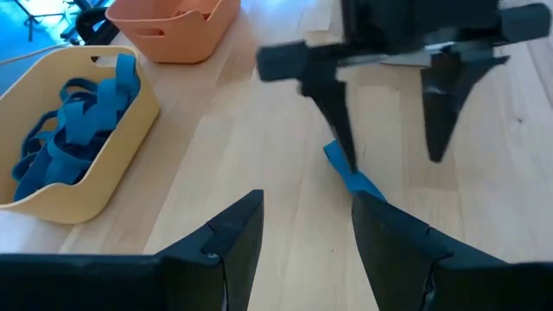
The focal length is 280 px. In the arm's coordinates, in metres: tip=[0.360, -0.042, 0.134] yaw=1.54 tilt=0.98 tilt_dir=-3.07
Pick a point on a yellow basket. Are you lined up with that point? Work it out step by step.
Yellow basket: at (62, 203)
Going straight down, the gripper lands at: (318, 285)
Error right in the picture ≈ -0.223 m
Error up in the picture ≈ 0.064 m
Picture right, in the arm's axes = (cos(yaw), sin(yaw)) = (cos(1.54), sin(1.54)) = (0.031, 1.000)
Picture up, in the arm's axes = (-sin(yaw), cos(yaw)) = (-1.000, 0.031)
Move = error right × picture right + error up × picture up = -0.223 × (0.031, 1.000) + 0.064 × (-1.000, 0.031) = (-0.071, -0.221) m
Target = tip + move = (0.360, -0.042) + (-0.071, -0.221) = (0.289, -0.263) m
Length of the move = √((-0.071)² + (-0.221)²) = 0.232 m
Lined up (within 0.02 m)? 0.232 ≥ 0.02, so no
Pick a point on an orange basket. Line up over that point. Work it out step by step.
Orange basket: at (175, 28)
Going straight down, the gripper lands at: (318, 285)
Error right in the picture ≈ -0.156 m
Error up in the picture ≈ 0.295 m
Picture right, in the arm's axes = (cos(yaw), sin(yaw)) = (cos(1.54), sin(1.54)) = (0.031, 1.000)
Picture up, in the arm's axes = (-sin(yaw), cos(yaw)) = (-1.000, 0.031)
Move = error right × picture right + error up × picture up = -0.156 × (0.031, 1.000) + 0.295 × (-1.000, 0.031) = (-0.300, -0.147) m
Target = tip + move = (0.360, -0.042) + (-0.300, -0.147) = (0.060, -0.189) m
Length of the move = √((-0.300)² + (-0.147)²) = 0.334 m
Already lined up (within 0.02 m)? 0.334 ≥ 0.02, so no
